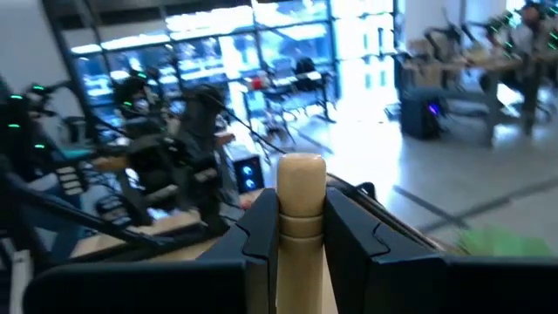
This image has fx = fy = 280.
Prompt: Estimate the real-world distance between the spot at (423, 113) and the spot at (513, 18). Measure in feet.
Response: 4.0

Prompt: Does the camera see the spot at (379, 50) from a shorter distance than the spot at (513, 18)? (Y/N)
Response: N

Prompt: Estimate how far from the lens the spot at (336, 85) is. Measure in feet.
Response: 15.7

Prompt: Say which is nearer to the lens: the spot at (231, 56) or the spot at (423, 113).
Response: spot at (423, 113)

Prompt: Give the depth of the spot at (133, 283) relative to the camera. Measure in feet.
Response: 0.1

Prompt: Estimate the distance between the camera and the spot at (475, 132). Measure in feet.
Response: 10.8

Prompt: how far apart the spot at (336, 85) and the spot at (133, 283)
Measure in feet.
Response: 16.4

